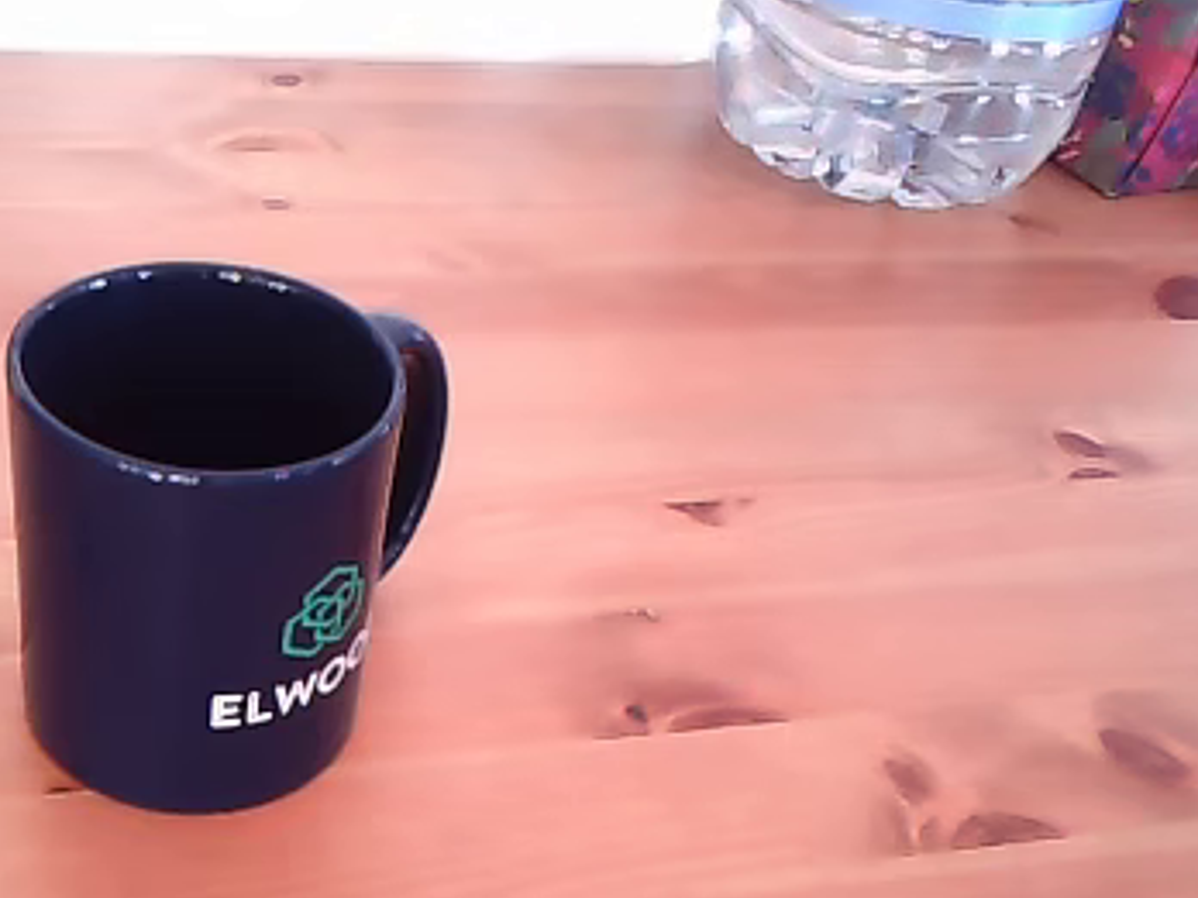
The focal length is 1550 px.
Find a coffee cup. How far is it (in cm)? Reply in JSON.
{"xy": [215, 535], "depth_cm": 29.6}
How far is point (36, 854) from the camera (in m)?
0.339
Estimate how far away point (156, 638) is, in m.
0.314
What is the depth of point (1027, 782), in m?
0.394
